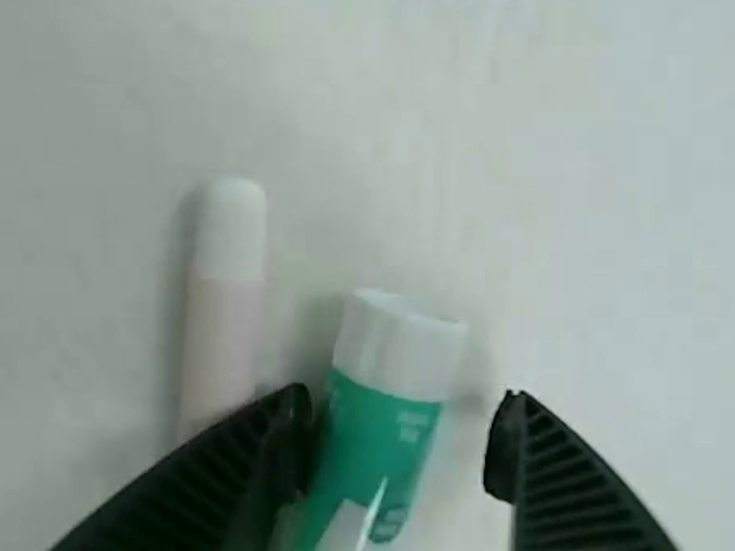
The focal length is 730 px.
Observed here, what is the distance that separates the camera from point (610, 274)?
15.5 cm

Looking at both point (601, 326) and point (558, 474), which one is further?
point (601, 326)

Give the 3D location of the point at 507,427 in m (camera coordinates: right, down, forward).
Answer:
(0.023, 0.025, 0.120)

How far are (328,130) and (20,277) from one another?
63 mm

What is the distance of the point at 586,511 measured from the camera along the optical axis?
0.326 feet

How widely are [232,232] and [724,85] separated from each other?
0.102 m

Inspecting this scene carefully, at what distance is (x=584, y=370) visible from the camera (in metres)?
0.158

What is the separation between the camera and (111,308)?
13.7 cm

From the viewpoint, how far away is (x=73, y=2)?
0.125 m

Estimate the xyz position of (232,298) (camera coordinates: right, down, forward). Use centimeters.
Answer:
(-2.5, 0.4, 13.3)

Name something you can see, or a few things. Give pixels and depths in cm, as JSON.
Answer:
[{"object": "green glue stick", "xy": [370, 488], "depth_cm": 13.0}, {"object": "pale pink-and-white pen", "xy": [224, 294], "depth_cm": 13.2}]

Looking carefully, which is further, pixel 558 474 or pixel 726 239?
pixel 726 239

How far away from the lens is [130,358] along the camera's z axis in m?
0.140

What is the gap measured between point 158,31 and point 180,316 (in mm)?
52

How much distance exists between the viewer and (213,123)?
0.433 ft

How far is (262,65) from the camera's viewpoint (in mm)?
131

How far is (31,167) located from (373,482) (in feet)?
0.272
